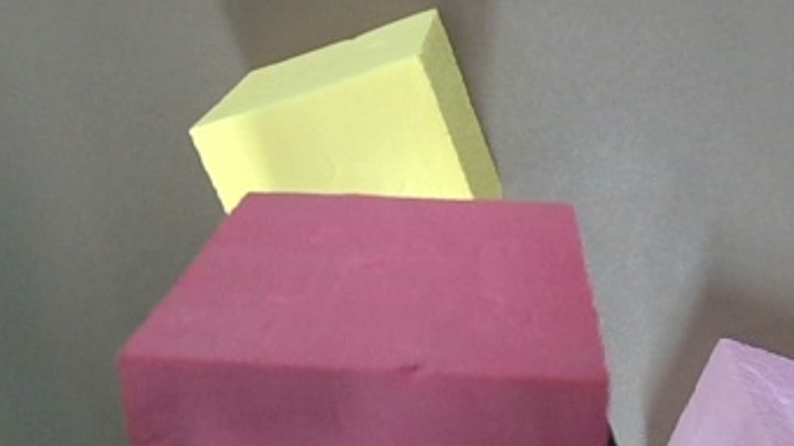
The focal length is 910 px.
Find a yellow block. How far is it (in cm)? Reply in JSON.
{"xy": [365, 113], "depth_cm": 22.2}
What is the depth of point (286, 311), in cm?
12.3
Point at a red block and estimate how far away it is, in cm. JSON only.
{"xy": [365, 386], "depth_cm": 11.0}
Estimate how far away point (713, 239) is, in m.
0.292
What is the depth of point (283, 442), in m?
0.113
